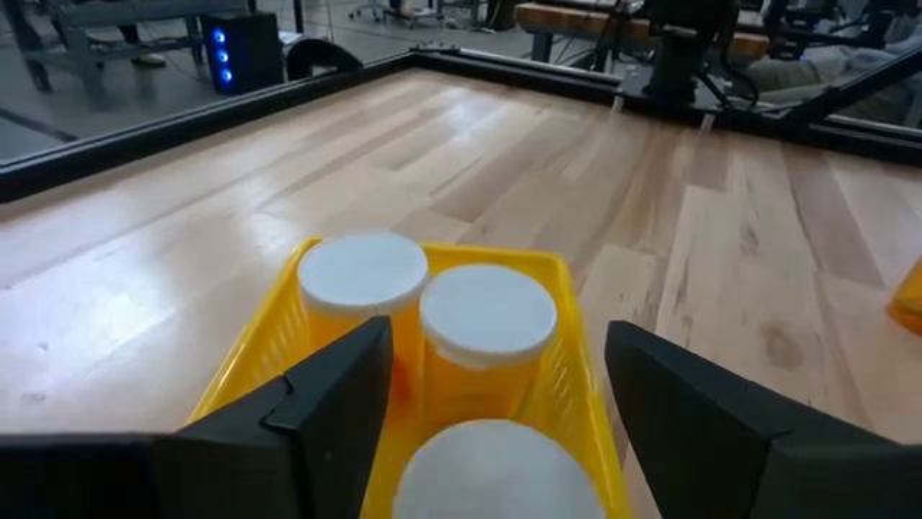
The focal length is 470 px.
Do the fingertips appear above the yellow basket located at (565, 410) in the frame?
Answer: Yes.
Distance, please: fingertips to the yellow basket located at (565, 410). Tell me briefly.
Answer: 0.053 m in a straight line.
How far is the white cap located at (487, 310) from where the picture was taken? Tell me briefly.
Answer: Depth: 0.155 m.
